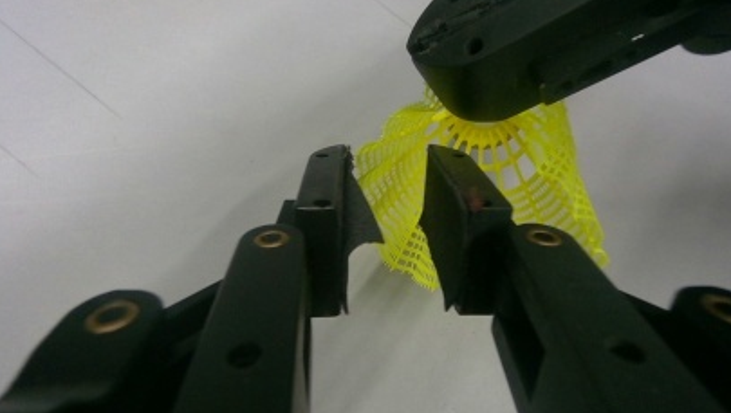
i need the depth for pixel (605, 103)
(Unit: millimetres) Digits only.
197
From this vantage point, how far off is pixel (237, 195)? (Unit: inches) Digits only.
5.4
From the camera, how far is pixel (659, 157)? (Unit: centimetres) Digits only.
19.3
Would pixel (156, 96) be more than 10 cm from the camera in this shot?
Yes
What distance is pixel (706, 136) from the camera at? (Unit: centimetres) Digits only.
20.6
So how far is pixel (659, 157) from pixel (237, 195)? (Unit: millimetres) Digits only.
200
